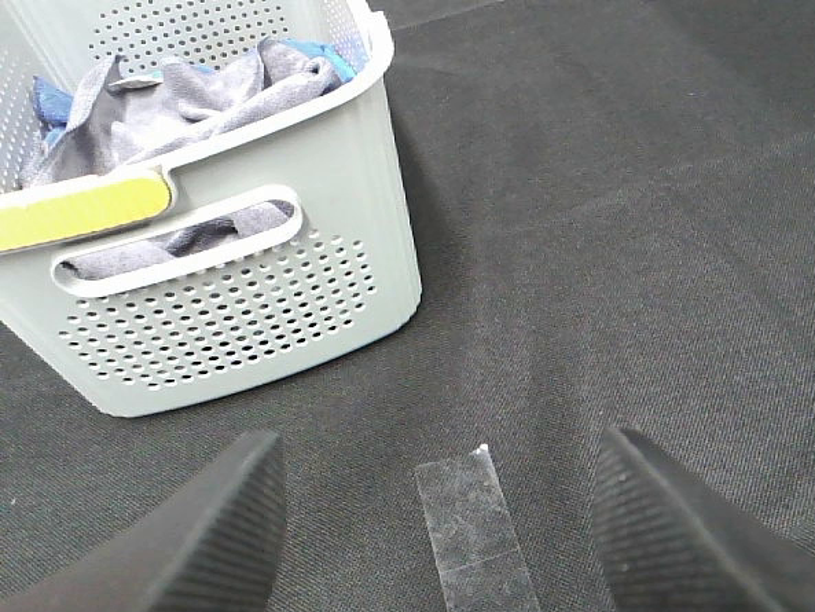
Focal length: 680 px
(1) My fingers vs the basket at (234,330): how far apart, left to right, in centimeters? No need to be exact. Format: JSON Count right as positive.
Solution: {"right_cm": -11}
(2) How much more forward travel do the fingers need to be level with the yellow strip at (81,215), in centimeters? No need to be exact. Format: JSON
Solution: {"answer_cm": 19}
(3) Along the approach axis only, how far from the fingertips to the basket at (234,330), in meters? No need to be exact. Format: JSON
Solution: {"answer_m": 0.26}
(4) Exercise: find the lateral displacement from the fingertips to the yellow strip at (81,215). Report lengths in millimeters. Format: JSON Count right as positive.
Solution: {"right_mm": -153}
